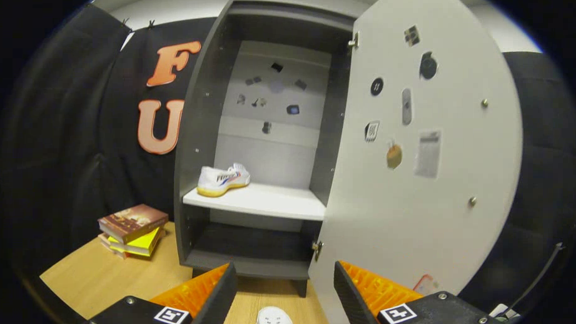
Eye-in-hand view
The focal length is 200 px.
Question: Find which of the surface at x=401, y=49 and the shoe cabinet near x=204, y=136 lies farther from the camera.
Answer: the shoe cabinet near x=204, y=136

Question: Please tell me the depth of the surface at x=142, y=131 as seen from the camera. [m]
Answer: 0.734 metres

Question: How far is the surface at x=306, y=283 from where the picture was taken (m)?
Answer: 0.506 metres

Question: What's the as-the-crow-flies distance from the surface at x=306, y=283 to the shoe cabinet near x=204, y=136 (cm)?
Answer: 55.5 centimetres

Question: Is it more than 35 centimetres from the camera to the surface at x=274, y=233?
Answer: yes

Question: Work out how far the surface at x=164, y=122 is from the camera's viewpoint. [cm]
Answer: 74.3 centimetres

